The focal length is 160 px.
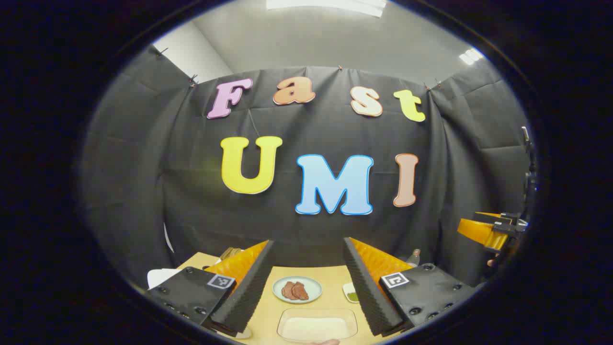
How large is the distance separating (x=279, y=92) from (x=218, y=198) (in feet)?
2.568

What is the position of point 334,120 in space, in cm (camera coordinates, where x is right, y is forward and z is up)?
(15.1, 76.5, 33.2)

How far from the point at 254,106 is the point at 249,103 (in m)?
0.047

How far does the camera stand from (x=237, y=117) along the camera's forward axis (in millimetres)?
781

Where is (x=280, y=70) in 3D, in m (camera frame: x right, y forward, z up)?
(-0.175, 0.809, 0.818)

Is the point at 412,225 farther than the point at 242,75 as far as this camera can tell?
No

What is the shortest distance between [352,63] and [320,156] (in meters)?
1.992

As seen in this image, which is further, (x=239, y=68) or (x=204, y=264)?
(x=239, y=68)

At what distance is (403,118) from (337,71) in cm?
56.0

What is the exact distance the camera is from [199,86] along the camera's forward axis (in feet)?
2.641

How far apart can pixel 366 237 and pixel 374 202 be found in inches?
8.74

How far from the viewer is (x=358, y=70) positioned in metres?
0.794

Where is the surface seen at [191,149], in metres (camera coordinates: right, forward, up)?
(-0.716, 0.754, 0.187)

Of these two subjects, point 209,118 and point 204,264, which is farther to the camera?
point 209,118

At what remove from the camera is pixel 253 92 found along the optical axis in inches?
31.33

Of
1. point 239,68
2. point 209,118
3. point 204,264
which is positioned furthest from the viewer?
point 239,68

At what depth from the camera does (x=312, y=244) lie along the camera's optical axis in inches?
28.87

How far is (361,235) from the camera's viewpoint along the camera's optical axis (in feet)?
2.359

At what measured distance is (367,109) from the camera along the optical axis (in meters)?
0.761

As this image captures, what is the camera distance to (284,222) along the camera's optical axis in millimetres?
741

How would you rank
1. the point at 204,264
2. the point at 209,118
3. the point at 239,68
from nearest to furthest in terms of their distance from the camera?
the point at 204,264 → the point at 209,118 → the point at 239,68

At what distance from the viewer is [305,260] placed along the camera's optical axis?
2.401 feet

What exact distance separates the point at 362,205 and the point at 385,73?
90.88 inches
